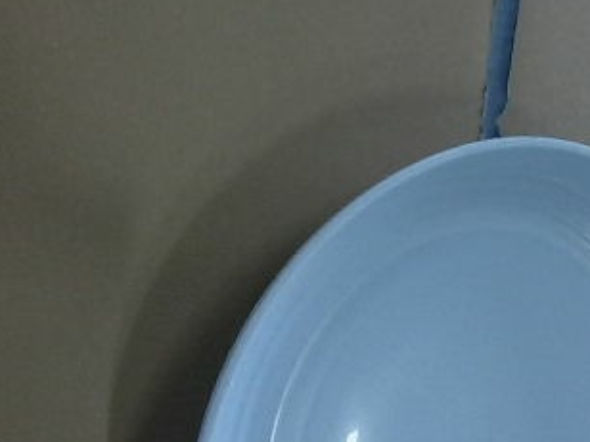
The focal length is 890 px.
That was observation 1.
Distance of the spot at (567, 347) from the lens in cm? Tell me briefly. It's about 29.1 cm away.
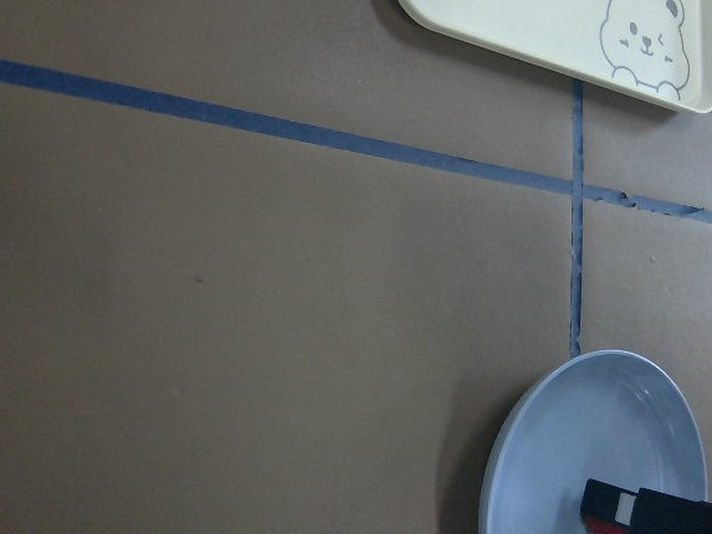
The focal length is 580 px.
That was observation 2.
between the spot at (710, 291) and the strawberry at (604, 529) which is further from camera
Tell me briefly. It's the spot at (710, 291).
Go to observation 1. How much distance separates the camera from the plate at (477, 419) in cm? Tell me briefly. 27.8 cm.
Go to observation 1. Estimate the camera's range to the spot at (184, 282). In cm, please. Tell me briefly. That's 24.0 cm.
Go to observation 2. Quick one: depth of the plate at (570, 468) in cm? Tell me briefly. The plate at (570, 468) sits about 37.3 cm away.
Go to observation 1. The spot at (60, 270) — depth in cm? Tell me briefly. Estimated at 22.7 cm.
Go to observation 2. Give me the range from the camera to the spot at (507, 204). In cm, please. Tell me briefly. Somewhere near 36.9 cm.
